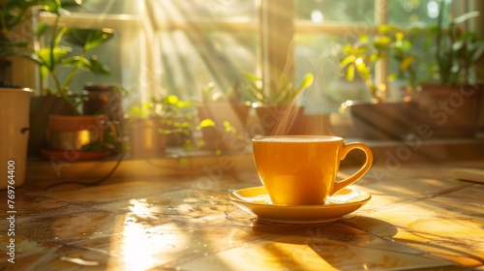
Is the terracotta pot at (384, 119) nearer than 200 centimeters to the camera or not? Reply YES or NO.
YES
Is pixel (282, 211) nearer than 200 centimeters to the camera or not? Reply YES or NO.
YES
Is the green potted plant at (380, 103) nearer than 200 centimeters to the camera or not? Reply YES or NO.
YES
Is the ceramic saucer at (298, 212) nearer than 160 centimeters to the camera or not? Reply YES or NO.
YES
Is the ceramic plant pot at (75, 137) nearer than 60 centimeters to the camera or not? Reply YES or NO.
NO
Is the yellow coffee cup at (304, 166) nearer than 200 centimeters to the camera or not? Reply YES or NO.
YES
